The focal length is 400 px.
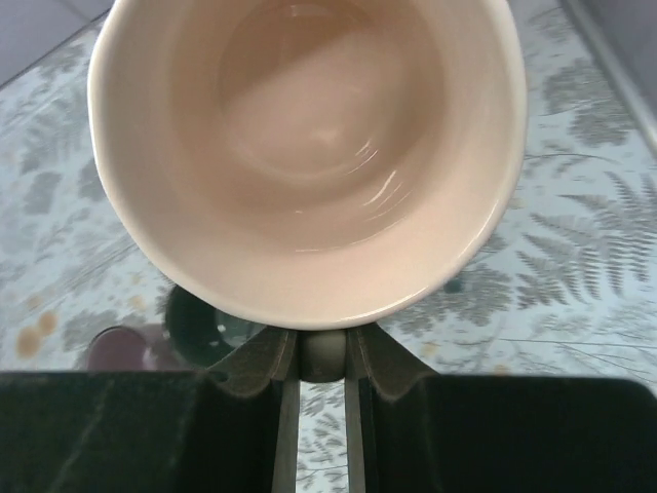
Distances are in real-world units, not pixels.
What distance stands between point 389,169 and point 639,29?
0.386 m

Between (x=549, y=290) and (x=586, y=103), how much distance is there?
0.578 ft

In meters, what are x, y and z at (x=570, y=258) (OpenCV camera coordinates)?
(0.217, 0.007, 0.359)

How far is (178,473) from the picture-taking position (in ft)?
0.106

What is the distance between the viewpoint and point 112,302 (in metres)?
0.491

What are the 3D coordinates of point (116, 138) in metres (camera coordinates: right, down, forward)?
(-0.049, -0.026, 0.092)

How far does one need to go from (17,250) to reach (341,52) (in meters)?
0.599

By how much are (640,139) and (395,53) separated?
0.349 meters

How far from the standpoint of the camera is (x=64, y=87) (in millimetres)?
551

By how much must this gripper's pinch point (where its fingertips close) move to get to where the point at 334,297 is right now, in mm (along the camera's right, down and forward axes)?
(3, -7, -42)

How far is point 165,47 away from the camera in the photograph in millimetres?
99

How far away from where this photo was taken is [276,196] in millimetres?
134

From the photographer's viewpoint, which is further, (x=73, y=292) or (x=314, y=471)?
(x=73, y=292)

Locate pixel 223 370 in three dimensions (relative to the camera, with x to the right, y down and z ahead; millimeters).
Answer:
(-21, 24, 80)

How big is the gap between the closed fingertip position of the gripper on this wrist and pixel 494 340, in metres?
0.276

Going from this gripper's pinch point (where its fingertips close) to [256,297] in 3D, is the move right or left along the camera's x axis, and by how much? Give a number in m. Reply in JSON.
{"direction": "left", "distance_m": 0.017}

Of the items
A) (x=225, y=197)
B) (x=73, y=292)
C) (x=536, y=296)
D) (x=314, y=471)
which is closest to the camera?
(x=225, y=197)

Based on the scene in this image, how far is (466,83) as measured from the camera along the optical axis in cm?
9.9

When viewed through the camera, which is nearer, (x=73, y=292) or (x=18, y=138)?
(x=73, y=292)

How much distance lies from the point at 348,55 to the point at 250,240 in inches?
2.62

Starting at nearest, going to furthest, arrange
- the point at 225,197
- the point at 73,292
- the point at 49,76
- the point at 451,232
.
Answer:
the point at 451,232 → the point at 225,197 → the point at 73,292 → the point at 49,76

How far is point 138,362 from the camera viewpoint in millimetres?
434

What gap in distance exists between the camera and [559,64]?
37.8 centimetres

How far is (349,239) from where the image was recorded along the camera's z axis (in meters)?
0.124

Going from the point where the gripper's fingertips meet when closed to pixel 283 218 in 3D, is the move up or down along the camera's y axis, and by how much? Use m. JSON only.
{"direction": "up", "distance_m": 0.030}

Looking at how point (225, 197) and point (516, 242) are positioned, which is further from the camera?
point (516, 242)

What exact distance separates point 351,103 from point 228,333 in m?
0.348
